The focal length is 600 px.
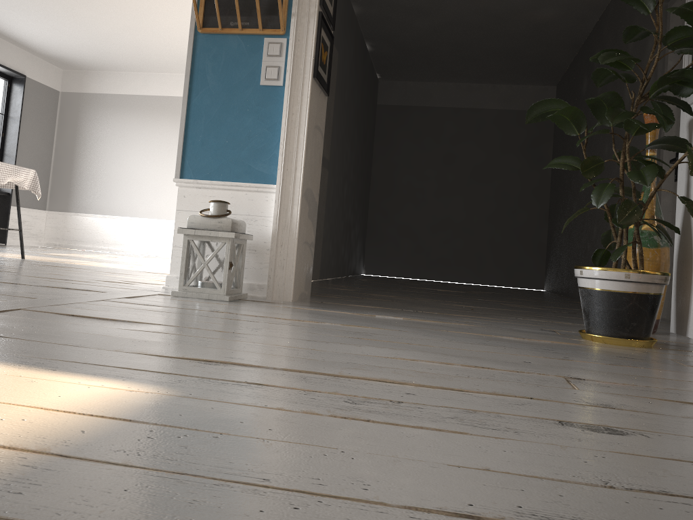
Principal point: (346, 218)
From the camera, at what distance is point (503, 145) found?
8.88 meters

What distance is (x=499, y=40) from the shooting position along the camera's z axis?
723 cm

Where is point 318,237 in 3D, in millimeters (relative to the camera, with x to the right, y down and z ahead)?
(-266, 173, 5679)

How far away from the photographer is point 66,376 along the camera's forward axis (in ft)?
3.54

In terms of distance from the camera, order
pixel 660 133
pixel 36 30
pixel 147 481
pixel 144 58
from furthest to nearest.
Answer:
pixel 144 58
pixel 36 30
pixel 660 133
pixel 147 481

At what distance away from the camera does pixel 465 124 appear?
8.99 metres

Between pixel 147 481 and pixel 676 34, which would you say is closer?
pixel 147 481

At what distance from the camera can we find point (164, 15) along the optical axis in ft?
24.0

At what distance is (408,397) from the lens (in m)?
1.13

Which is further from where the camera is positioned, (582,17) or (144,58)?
(144,58)

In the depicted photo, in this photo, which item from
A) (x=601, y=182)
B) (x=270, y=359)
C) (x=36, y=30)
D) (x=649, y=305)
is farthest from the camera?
(x=36, y=30)

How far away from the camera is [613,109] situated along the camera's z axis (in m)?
2.38

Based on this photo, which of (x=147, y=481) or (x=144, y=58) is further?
(x=144, y=58)

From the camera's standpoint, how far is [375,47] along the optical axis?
7.81m

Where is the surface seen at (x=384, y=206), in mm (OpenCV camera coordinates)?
(581, -185, 9097)

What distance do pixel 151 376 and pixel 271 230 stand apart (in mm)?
2006

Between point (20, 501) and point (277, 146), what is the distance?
2676 mm

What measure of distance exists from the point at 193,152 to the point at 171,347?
1.95 meters

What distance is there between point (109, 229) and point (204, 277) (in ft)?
25.0

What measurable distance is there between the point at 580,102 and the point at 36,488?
732 centimetres

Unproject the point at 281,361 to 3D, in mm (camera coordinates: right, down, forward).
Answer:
(-148, 327, 1373)

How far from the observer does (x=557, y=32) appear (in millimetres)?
6838

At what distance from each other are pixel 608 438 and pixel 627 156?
173cm
